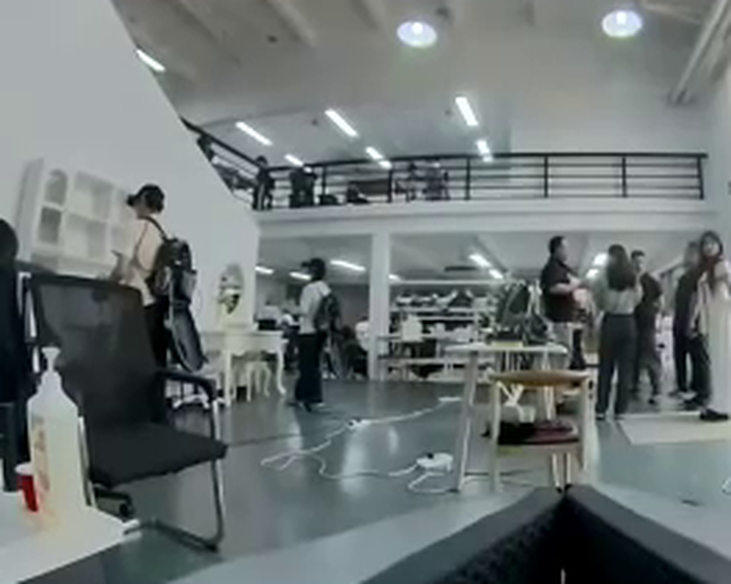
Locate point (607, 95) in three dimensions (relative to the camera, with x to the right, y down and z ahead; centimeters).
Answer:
(343.4, -309.0, 526.6)

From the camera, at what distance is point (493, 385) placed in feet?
4.96

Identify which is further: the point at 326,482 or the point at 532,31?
the point at 532,31

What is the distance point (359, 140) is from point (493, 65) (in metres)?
2.54

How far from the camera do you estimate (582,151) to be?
17.974 feet

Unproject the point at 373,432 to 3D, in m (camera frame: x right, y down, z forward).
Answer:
(0.025, 1.112, 3.430)

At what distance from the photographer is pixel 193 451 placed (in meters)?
1.50

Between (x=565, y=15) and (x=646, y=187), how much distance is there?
3.04 meters

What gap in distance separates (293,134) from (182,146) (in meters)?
3.58

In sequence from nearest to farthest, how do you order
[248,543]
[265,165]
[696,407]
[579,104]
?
[248,543] → [696,407] → [579,104] → [265,165]

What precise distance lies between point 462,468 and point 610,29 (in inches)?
212.40

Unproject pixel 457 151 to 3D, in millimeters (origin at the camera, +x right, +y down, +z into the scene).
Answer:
(1343, -2250, 6487)

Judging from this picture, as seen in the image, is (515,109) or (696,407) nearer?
(696,407)

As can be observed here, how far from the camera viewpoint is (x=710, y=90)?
423.9 centimetres

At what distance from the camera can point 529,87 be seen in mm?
5805

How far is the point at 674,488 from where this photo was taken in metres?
1.60

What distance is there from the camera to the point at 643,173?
198.21 inches

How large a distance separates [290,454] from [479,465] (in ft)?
4.23

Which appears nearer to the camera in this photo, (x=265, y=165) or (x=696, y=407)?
(x=696, y=407)

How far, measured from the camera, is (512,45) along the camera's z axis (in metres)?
5.88

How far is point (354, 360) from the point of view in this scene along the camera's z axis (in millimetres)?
6728

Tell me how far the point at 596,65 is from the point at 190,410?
6.95 meters

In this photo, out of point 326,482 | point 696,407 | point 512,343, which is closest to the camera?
point 512,343
